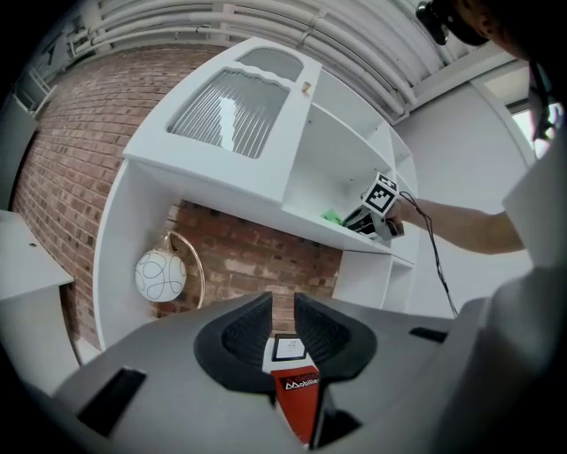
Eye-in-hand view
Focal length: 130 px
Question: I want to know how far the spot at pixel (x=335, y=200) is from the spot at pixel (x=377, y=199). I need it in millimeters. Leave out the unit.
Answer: 336

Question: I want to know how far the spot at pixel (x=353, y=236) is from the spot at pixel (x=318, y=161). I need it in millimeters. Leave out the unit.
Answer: 375

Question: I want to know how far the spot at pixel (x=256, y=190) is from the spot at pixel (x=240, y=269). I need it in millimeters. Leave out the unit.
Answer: 387

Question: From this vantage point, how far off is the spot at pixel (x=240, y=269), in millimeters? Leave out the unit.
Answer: 493

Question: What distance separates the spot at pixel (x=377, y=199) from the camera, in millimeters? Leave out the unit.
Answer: 268

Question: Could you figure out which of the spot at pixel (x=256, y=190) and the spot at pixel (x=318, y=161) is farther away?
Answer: spot at pixel (x=318, y=161)

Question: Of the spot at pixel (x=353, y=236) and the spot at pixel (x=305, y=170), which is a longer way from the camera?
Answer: spot at pixel (x=305, y=170)

